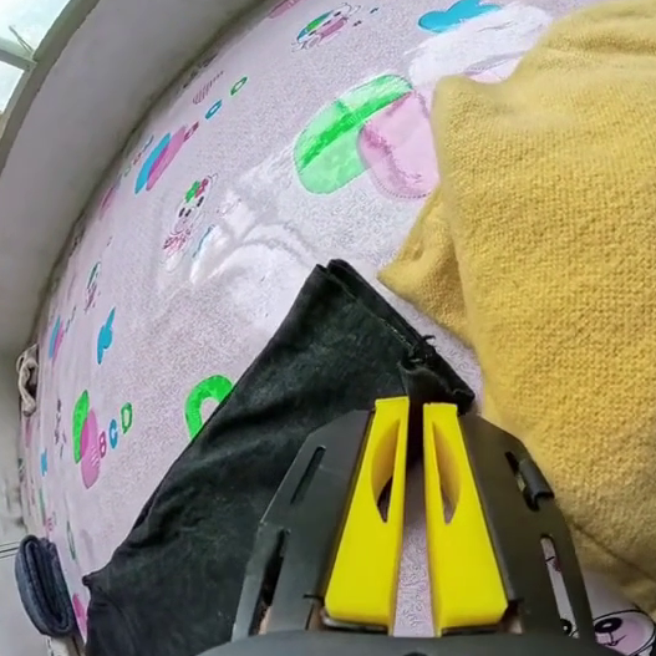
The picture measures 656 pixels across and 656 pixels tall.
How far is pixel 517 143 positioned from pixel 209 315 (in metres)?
0.335

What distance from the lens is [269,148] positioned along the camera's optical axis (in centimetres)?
41.9

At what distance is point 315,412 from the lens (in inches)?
10.13

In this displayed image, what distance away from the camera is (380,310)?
0.789ft

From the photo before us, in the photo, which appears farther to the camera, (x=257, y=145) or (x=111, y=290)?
(x=111, y=290)

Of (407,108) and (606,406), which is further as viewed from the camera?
(407,108)

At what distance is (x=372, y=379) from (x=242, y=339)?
15.6 cm

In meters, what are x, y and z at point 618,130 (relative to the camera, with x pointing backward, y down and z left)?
(-0.103, -0.091, -0.110)

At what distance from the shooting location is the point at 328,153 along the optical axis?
34.3cm

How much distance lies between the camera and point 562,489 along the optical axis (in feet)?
0.306

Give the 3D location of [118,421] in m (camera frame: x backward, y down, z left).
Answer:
(-0.503, 0.126, 0.336)

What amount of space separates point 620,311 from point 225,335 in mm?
332

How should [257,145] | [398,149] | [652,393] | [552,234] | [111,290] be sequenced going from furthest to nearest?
[111,290], [257,145], [398,149], [552,234], [652,393]

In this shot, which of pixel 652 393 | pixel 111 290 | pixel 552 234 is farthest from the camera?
pixel 111 290

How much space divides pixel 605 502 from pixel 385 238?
227mm

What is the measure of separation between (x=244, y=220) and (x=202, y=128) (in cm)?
36.9

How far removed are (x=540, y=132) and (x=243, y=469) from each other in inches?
12.19

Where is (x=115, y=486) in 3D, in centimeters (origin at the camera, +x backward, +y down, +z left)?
(-48.1, 22.3, 35.3)

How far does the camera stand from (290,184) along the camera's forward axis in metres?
0.363

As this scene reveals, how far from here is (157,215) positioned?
0.602 m

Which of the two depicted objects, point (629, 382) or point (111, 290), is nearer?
point (629, 382)

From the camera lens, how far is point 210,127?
58.5 centimetres

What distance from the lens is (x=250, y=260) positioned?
0.364 metres
